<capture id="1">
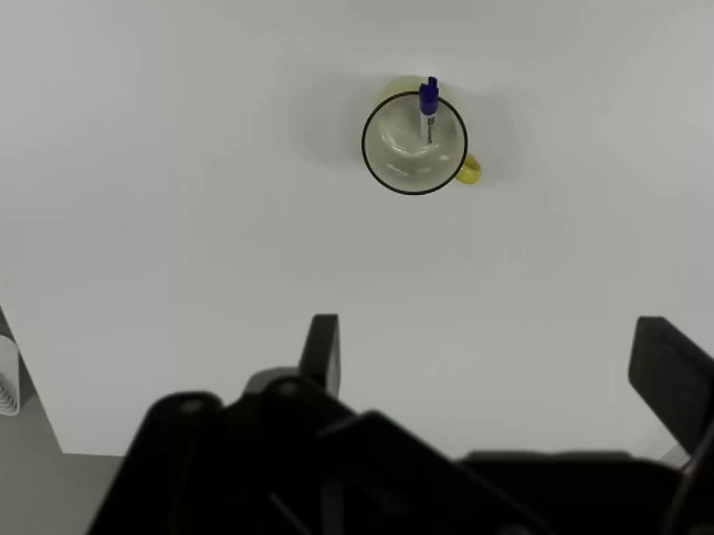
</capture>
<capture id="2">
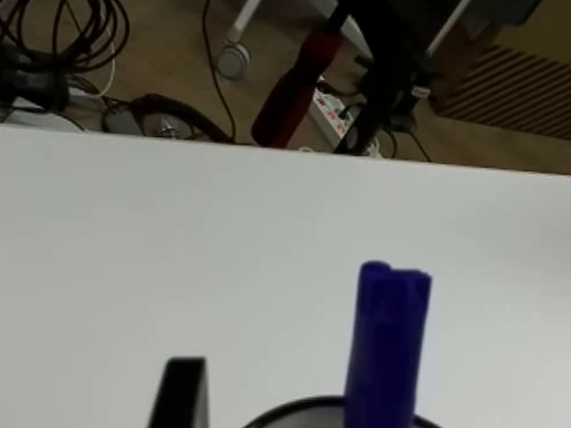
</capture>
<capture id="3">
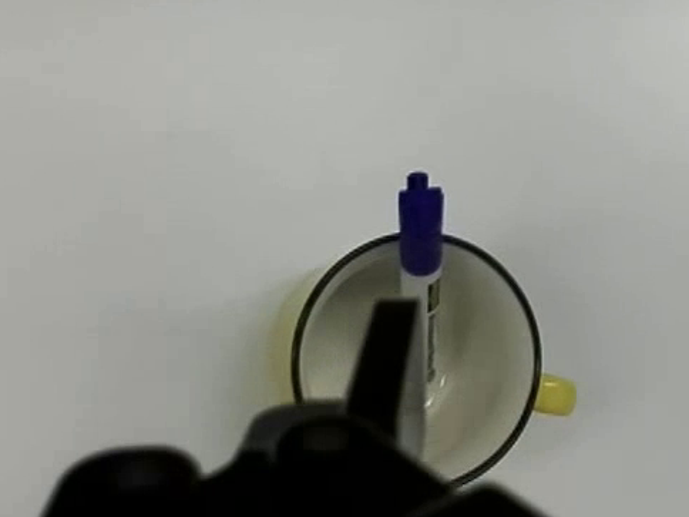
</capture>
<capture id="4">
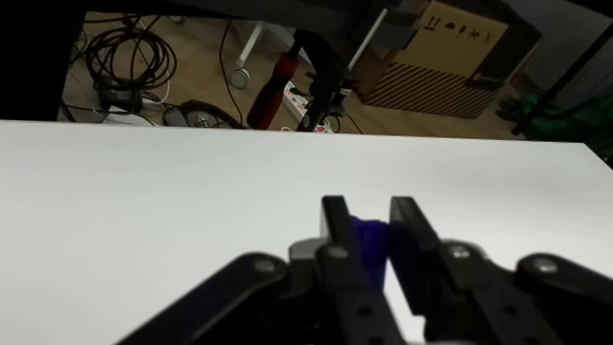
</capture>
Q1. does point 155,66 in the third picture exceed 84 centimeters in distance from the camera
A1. No.

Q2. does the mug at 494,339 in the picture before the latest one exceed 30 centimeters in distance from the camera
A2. Yes.

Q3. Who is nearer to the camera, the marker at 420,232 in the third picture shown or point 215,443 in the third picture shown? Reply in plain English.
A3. Looking at the marker at 420,232 in the third picture shown and point 215,443 in the third picture shown, what sits nearer the lens is the marker at 420,232 in the third picture shown.

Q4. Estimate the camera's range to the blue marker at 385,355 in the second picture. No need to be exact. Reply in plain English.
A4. The z-distance from the camera to the blue marker at 385,355 in the second picture is 18 centimeters.

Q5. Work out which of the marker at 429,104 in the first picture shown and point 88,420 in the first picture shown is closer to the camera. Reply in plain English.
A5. Between the marker at 429,104 in the first picture shown and point 88,420 in the first picture shown, the one that comes first in depth is the marker at 429,104 in the first picture shown.

